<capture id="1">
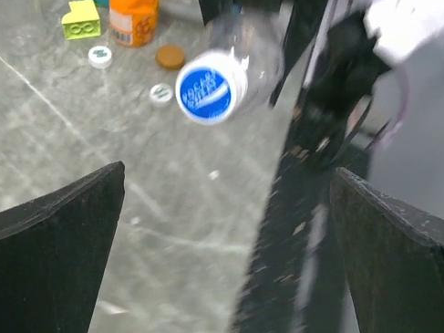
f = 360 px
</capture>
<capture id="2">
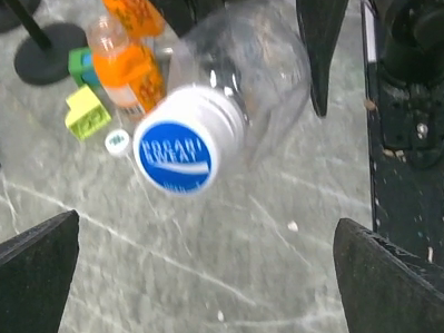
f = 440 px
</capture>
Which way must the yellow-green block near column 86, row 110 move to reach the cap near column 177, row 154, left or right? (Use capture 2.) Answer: right
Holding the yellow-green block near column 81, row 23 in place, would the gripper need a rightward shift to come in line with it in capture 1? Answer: No
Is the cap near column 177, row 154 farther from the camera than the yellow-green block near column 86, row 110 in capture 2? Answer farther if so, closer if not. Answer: closer
